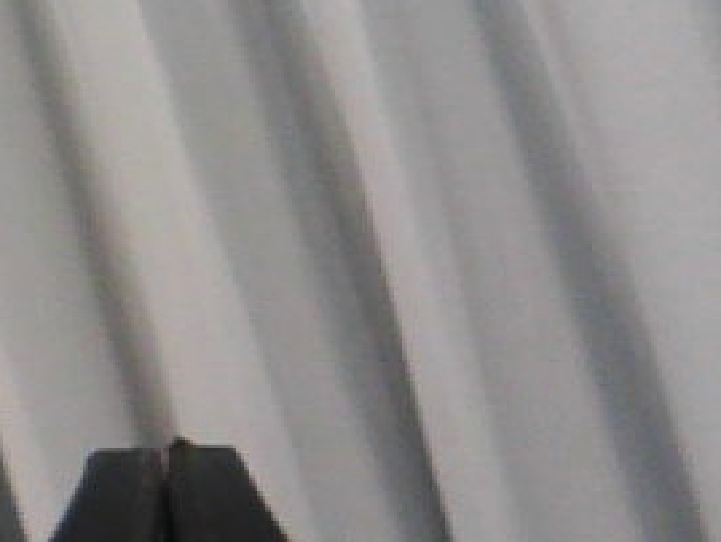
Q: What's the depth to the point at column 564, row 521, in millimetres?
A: 686
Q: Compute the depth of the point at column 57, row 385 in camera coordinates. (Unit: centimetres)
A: 68.7
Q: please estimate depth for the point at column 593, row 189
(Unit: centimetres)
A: 68.7
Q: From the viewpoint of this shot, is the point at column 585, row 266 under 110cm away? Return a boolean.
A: True
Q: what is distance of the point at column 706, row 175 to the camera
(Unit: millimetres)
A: 654
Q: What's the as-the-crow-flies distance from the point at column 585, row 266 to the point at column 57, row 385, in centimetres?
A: 27.8
